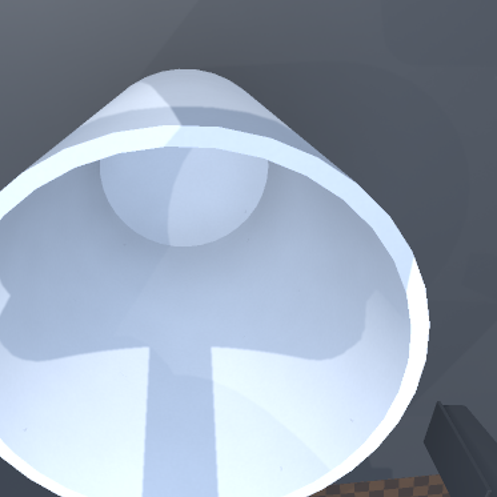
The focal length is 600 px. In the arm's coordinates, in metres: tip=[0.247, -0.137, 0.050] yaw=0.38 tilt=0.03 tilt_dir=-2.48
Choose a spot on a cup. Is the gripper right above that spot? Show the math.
Cup: pixel (183, 311)
Going straight down, the gripper lands at: (172, 213)
Error right in the image ~ 0.004 m
Error up in the image ~ -0.016 m
Image right, in the arm's axes = (cos(yaw), sin(yaw)) = (cos(0.38), sin(0.38)) = (0.929, 0.371)
Image up, in the arm's axes = (-sin(yaw), cos(yaw)) = (-0.371, 0.929)
Move = error right * image right + error up * image up = 0.004 * (0.929, 0.371) + (-0.016) * (-0.371, 0.929) = (0.010, -0.013) m
New position = tip + move = (0.247, -0.137) + (0.010, -0.013) = (0.257, -0.150) m
Distance to move = sqrt(0.010**2 + (-0.013)**2) = 0.016 m
Lined up (within 0.02 m)? 0.016 < 0.02, so yes
